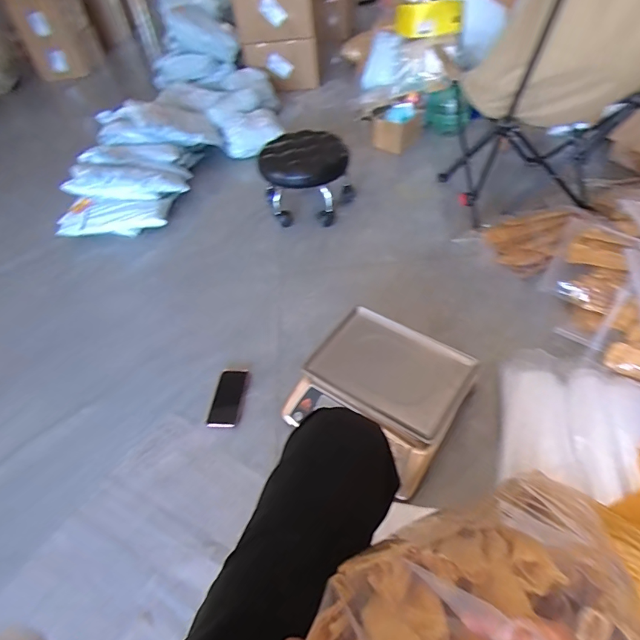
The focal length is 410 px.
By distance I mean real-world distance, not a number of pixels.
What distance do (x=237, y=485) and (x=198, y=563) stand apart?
0.153m

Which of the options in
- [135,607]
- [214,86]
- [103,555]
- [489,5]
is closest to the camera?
[135,607]

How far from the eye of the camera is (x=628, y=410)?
844 millimetres

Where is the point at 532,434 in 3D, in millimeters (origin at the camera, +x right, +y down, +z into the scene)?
(430, 232, 826)

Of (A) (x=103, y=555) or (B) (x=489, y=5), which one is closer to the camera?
(A) (x=103, y=555)

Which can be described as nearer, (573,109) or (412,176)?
(573,109)

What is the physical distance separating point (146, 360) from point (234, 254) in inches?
18.85

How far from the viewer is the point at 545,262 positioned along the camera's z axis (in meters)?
1.125

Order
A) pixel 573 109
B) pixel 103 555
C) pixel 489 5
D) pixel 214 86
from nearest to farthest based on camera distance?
pixel 103 555, pixel 573 109, pixel 489 5, pixel 214 86

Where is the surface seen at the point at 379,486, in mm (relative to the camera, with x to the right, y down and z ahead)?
(68, 189, 464)

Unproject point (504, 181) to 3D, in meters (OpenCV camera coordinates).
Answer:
(0.699, -0.525, 1.545)

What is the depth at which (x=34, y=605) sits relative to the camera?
2.443ft

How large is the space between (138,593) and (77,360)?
0.652 meters

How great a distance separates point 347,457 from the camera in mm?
461

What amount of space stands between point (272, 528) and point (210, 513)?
453 millimetres

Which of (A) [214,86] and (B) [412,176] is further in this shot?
(A) [214,86]

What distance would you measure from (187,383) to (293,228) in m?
0.652

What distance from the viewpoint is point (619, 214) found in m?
1.068

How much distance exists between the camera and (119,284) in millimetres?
1337

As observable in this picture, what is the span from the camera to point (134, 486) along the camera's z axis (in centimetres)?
87.4

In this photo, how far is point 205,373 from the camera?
1.064 m

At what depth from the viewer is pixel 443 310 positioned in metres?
1.128

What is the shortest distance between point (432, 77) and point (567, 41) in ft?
2.789
